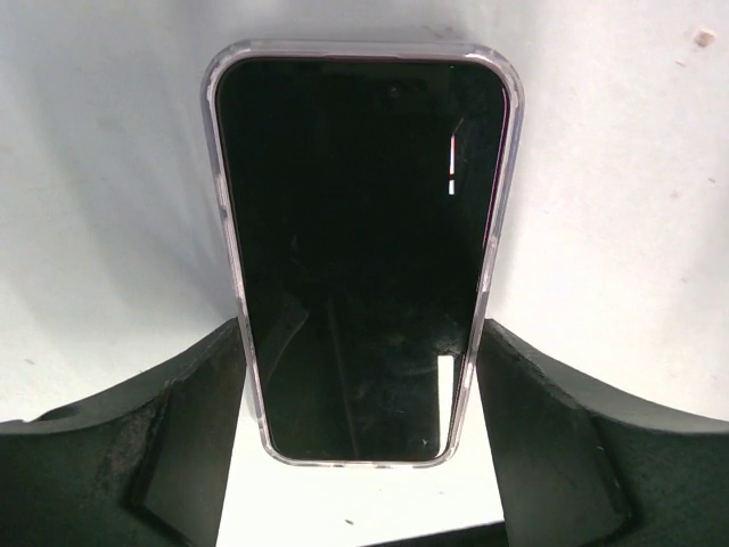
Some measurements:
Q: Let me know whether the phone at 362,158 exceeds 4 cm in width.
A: Yes
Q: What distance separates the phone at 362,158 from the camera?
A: 0.111 m
